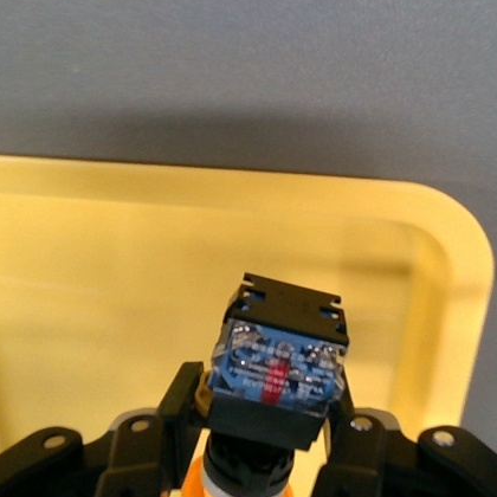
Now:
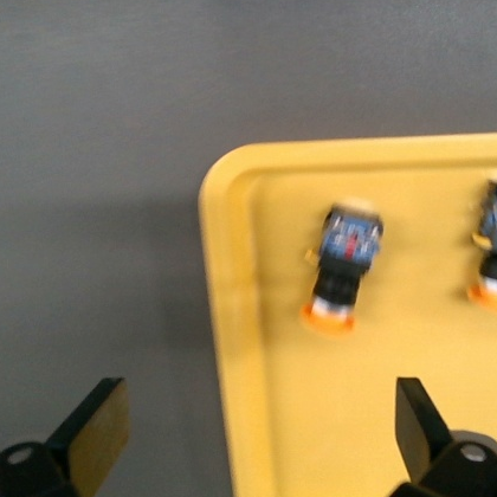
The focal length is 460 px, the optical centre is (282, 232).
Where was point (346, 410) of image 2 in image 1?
hidden
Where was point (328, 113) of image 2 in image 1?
[37, 105]
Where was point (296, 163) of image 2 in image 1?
out of view
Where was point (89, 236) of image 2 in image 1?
out of view
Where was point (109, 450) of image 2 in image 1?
on the gripper
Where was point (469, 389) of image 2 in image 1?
hidden
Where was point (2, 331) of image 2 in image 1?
out of view
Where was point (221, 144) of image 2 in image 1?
out of view
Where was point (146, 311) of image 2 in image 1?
out of view
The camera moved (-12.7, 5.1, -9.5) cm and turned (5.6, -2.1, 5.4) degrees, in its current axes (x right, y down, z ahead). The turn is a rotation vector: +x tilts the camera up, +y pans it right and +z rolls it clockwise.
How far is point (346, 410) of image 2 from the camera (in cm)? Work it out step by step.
Match in image 1: hidden, so can't triangulate
Estimated depth ~ 35.3 cm
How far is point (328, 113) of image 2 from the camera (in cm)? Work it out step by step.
Match in image 1: (37, 105)
Lens distortion: small
Without the rotation = (37, 105) rotated by (-5.6, 2.1, -5.4) degrees = (54, 176)
Disparity in x = 54 - 328 = -274 px
Pixels from centre = 54 - 282 = -228 px
Depth = (focal length * move right - pixels from centre * move ahead) / disparity = (460 * (-12.7) - (-228) * (-9.5)) / (-274) = (-5842 - 2166) / (-274) = -8008 / (-274) = 29.2 cm
